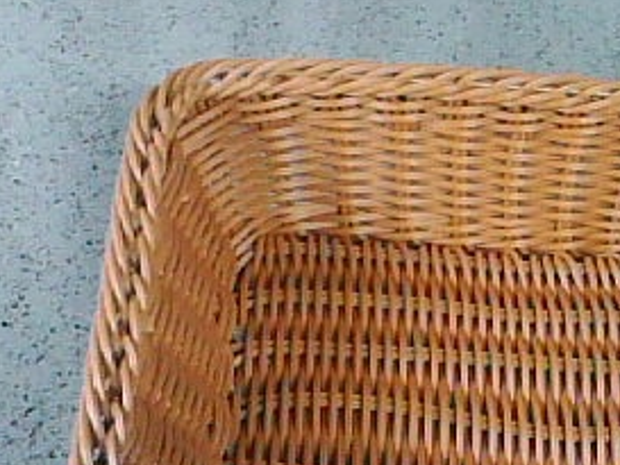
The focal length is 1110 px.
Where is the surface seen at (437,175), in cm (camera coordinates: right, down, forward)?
(4.6, -2.1, 40.5)

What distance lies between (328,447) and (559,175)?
0.433 ft

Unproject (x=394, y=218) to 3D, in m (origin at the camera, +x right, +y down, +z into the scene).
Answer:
(0.031, -0.005, 0.414)

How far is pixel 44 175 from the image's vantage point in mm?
440

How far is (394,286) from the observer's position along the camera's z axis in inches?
15.73

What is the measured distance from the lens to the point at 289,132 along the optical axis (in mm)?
398

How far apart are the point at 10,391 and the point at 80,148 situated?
11.1 cm

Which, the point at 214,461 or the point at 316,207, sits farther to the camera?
the point at 316,207

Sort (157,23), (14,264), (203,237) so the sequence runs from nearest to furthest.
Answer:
(203,237), (14,264), (157,23)

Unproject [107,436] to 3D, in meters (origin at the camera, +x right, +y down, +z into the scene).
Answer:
(-0.053, 0.054, 0.300)

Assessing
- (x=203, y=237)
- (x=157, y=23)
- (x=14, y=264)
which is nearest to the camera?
(x=203, y=237)

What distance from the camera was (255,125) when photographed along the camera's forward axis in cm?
39.5

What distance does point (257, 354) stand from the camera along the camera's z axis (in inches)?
14.94

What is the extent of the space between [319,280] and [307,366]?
36 millimetres

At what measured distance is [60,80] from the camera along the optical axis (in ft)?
1.551

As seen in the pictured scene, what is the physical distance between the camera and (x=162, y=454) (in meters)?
0.321

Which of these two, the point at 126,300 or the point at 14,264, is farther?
the point at 14,264

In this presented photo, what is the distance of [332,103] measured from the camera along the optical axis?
0.391 metres

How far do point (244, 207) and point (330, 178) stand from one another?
0.033 m

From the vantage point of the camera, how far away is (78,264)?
16.28 inches

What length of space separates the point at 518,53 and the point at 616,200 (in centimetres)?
12.0

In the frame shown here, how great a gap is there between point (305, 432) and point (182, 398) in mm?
46

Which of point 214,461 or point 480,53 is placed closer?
point 214,461
